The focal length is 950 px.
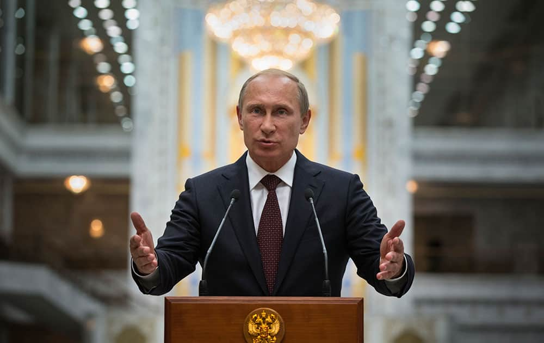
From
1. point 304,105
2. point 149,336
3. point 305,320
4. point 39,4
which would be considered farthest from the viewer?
point 39,4

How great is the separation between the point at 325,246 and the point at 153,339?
12018 mm

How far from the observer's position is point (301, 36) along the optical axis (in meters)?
13.7

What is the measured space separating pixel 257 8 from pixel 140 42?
7.75ft

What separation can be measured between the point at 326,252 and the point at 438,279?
1791cm

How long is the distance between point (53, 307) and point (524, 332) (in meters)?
9.49

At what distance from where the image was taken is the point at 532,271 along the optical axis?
816 inches

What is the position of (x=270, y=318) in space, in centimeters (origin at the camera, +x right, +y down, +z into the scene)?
(0, 36, 235)

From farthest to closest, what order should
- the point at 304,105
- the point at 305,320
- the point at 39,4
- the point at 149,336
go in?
the point at 39,4 > the point at 149,336 > the point at 304,105 > the point at 305,320

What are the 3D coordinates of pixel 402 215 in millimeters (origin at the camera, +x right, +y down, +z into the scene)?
(2038, 691, 14812)

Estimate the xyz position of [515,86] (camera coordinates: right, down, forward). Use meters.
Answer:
(5.28, -1.85, 20.62)

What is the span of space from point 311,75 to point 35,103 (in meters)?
7.26

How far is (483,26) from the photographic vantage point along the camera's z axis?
1958 centimetres

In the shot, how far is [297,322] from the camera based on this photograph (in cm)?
236

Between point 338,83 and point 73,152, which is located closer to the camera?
point 338,83

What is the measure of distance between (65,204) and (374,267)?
21099 mm

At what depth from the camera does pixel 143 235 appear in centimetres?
247

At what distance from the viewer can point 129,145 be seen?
18.8 meters

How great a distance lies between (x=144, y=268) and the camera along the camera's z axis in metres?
2.51

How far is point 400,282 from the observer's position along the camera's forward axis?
8.34 ft

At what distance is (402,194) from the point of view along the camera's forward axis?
586 inches

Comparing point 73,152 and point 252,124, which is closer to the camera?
point 252,124

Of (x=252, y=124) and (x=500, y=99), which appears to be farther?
(x=500, y=99)
